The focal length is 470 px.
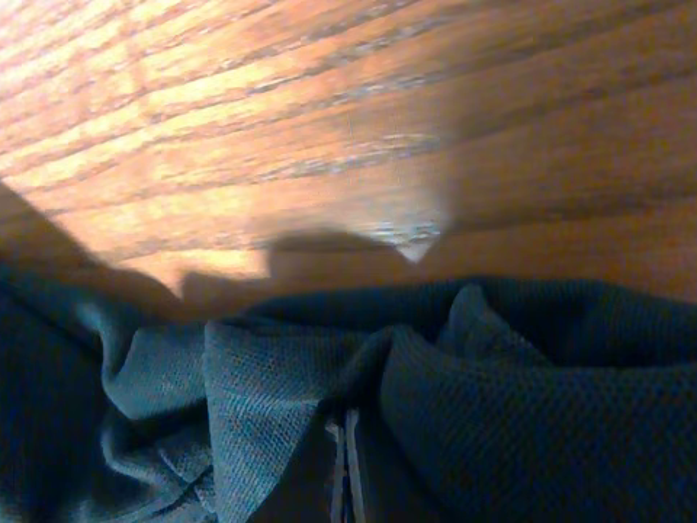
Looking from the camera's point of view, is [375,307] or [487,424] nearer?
[487,424]

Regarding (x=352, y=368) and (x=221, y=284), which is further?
(x=221, y=284)

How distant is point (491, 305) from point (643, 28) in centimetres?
4.8

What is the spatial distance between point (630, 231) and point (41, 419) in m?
0.16

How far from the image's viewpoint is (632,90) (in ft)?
0.23

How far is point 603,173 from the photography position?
74 mm

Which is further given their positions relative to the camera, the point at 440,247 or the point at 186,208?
the point at 186,208

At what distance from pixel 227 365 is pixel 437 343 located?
0.142ft

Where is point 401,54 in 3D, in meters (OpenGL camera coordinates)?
(0.009, 0.036, -0.082)

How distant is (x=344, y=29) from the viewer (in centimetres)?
8.5

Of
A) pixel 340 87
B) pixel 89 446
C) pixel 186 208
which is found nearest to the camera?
pixel 340 87

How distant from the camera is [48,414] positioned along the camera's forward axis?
0.14m

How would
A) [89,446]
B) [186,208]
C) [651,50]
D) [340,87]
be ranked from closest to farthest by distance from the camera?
[651,50]
[340,87]
[186,208]
[89,446]

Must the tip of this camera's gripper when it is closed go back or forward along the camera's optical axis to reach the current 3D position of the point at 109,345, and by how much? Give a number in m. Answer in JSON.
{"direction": "forward", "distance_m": 0.036}

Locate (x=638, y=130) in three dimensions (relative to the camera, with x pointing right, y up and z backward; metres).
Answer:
(0.043, 0.020, -0.070)

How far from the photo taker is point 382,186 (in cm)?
9.1

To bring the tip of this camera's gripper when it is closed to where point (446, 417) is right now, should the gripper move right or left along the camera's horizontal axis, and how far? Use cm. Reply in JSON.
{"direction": "right", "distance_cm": 1.7}

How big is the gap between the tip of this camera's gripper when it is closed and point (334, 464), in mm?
29

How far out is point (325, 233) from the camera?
9.9 centimetres

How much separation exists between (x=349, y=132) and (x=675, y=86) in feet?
0.17

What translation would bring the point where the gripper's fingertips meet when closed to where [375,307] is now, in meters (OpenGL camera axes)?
(0.007, 0.025, -0.001)

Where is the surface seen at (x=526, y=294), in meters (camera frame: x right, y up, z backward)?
(0.031, -0.006, -0.082)

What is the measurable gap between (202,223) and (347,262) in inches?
1.55

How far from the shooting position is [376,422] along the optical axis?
8.0 cm

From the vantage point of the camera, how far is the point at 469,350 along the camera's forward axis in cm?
8.4

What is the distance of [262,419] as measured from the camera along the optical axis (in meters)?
0.09

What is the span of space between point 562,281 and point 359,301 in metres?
0.04
